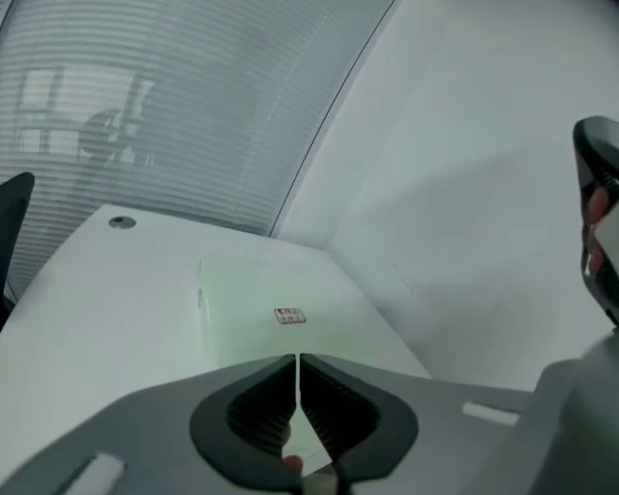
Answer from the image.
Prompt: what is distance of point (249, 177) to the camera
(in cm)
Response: approx. 53.5 cm

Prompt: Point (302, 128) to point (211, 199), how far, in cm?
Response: approx. 35.2 cm

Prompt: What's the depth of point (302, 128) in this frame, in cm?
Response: approx. 52.3 cm

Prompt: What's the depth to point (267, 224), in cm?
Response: approx. 65.9 cm

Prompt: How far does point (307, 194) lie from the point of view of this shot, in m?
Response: approx. 0.662 m

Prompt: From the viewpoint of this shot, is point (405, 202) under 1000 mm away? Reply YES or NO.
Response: YES

